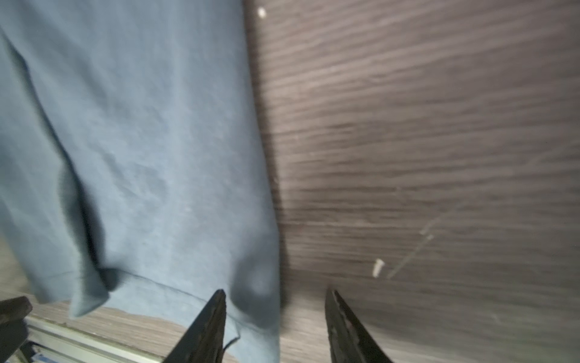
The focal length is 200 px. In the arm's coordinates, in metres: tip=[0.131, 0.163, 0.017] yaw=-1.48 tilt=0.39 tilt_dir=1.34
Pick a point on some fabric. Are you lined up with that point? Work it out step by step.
Fabric: pixel (137, 221)
Spot straight below the gripper: (276, 297)
Gap right in the image: about -0.072 m
Gap up in the image: about 0.028 m
Image right, in the arm's axes = (cos(yaw), sin(yaw)) = (cos(-1.48), sin(-1.48)) = (0.091, -0.996)
Image up, in the arm's axes = (-sin(yaw), cos(yaw)) = (0.996, 0.091)
Move = gap right * image right + gap up * image up = -0.072 * (0.091, -0.996) + 0.028 * (0.996, 0.091) = (0.021, 0.074) m
New position = tip + move = (0.131, 0.163) + (0.021, 0.074) = (0.152, 0.237) m
Distance to move = sqrt(0.021^2 + 0.074^2) = 0.077 m
Lined up (within 0.02 m)? 0.077 >= 0.02, so no
